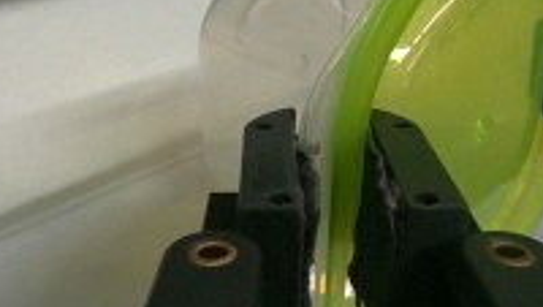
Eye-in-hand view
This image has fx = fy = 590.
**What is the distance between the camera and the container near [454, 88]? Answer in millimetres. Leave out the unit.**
148

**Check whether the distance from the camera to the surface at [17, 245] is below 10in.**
yes

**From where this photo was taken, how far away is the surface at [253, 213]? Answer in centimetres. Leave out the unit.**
7.8

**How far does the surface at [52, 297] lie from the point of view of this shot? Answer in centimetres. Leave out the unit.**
16.4

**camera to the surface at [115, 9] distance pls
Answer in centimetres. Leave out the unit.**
22.8

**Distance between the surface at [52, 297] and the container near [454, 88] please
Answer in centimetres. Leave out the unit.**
12.2

